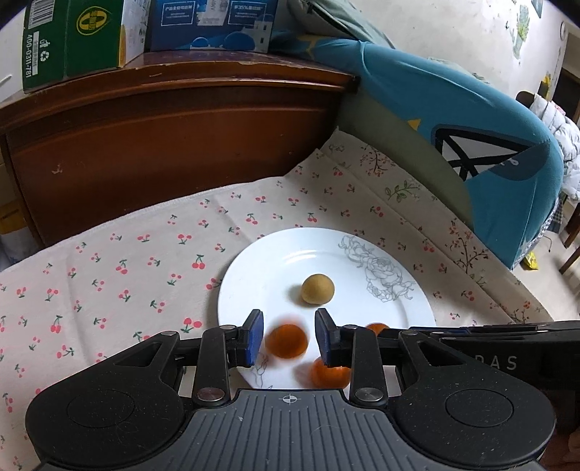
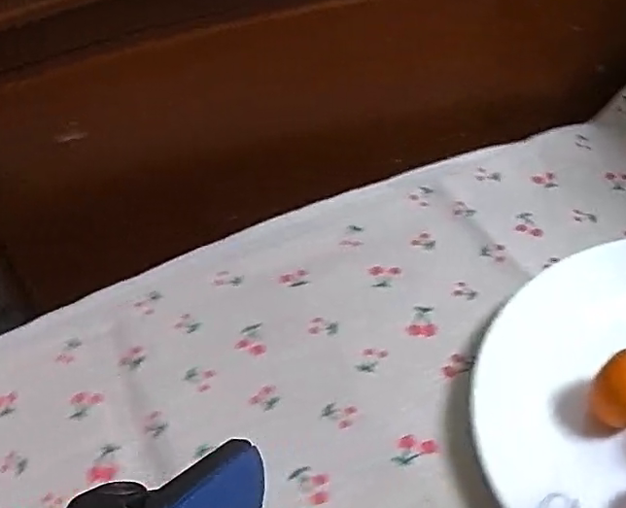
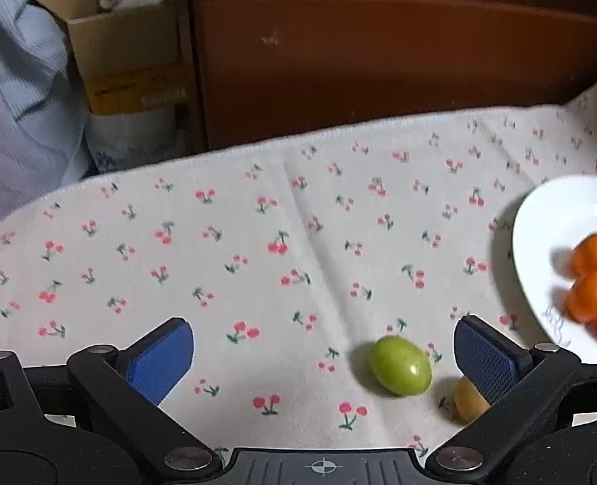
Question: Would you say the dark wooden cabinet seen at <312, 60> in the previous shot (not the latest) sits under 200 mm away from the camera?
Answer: no

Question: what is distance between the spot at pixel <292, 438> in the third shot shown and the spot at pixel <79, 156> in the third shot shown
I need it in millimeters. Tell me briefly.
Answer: About 478 mm, straight-line.

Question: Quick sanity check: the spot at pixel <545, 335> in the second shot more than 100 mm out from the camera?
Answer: yes

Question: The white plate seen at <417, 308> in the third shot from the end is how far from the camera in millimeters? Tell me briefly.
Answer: It's 250 mm away.

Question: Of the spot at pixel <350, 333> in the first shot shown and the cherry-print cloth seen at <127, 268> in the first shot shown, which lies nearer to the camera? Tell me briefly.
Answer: The spot at pixel <350, 333> in the first shot shown is the nearer one.

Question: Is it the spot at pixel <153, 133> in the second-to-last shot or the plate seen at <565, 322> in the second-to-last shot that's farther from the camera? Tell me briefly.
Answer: The spot at pixel <153, 133> in the second-to-last shot is more distant.

